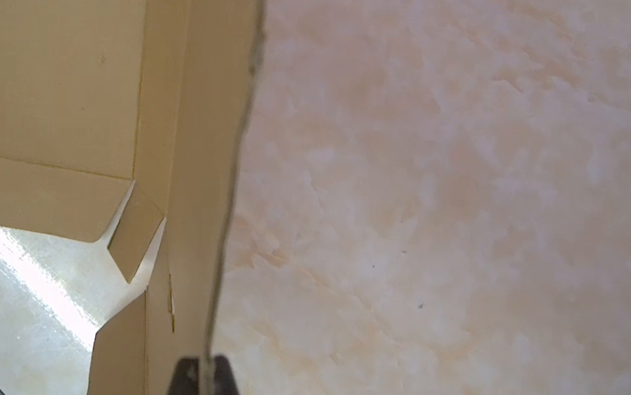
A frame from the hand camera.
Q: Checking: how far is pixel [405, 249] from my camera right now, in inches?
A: 15 in
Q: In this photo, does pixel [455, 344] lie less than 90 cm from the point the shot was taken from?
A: Yes
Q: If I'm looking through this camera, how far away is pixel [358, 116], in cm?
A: 36 cm
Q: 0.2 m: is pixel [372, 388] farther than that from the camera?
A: Yes
